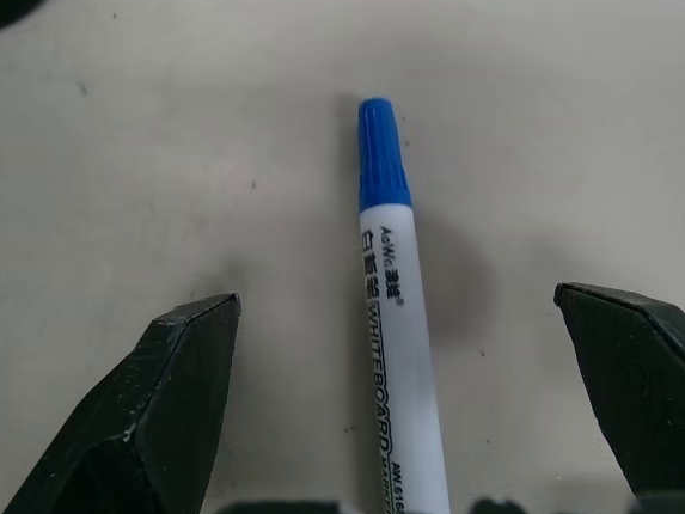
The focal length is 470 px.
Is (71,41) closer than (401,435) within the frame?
No

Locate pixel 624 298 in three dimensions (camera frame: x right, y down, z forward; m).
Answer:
(0.050, 0.007, 0.082)

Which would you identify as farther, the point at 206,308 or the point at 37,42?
the point at 37,42

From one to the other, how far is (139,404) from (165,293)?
0.241 ft

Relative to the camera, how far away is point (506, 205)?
0.484 feet

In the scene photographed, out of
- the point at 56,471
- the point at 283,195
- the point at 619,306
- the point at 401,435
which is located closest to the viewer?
the point at 56,471

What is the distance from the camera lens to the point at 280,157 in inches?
5.79

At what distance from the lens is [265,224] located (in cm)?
14.1

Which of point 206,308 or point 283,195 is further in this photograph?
point 283,195

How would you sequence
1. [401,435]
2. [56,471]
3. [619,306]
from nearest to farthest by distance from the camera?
1. [56,471]
2. [619,306]
3. [401,435]

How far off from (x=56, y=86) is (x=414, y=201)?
117 mm

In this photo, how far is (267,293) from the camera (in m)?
0.134

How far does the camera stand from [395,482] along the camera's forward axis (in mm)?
106

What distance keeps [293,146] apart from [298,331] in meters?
0.058

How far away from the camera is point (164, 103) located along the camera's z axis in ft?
0.489

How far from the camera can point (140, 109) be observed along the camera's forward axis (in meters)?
0.148

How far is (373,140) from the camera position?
133 millimetres

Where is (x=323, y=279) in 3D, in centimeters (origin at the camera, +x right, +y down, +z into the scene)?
(-0.5, 0.6, 13.6)

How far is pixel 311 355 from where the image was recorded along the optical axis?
12.9 centimetres

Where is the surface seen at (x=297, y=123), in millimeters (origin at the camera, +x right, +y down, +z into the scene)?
(-14, -43, 151)

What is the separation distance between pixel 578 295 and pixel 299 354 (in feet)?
0.234

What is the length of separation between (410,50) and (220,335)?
12.1 cm

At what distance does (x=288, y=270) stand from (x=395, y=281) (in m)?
0.034
